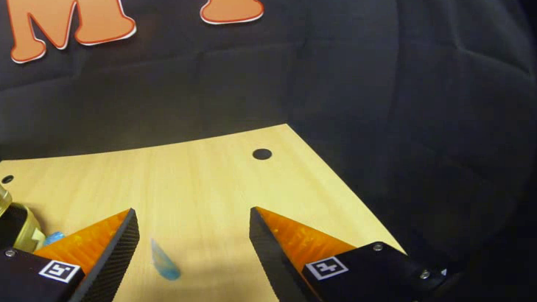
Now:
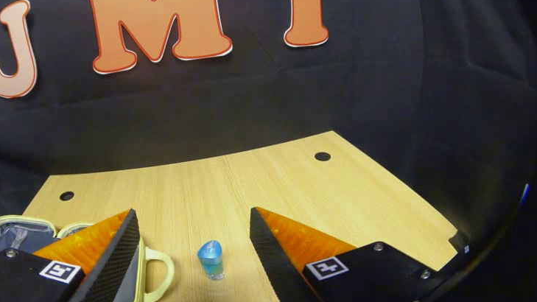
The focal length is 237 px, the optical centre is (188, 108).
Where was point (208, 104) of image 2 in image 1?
[120, 91]
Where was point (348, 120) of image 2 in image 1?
[302, 112]
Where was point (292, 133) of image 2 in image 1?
[232, 125]
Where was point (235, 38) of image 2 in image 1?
[139, 19]
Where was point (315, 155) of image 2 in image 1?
[254, 152]
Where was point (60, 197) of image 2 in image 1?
[3, 180]
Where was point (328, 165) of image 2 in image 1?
[266, 164]
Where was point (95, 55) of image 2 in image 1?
[12, 46]
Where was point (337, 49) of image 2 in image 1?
[278, 27]
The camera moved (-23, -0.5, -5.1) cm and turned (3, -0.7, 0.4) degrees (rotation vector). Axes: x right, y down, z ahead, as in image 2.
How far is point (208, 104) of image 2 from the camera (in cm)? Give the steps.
Match in image 1: (120, 91)
Lens distortion: small
With the camera's turn undone = (120, 91) rotated by (-3, 0.7, -0.4) degrees = (123, 104)
Parallax in x = 123 - 208 = -85 px
Pixels from centre = 123 - 188 = -65 px
Depth = (focal length * move right - pixels from centre * move ahead) / parallax = (237 * (-23) - (-65) * (-5.1)) / (-85) = (-5451 - 331.5) / (-85) = -5782.5 / (-85) = 68.0 cm
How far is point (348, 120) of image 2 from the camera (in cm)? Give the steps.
Match in image 1: (302, 112)
Lens distortion: too large to triangulate
Depth: about 75.4 cm
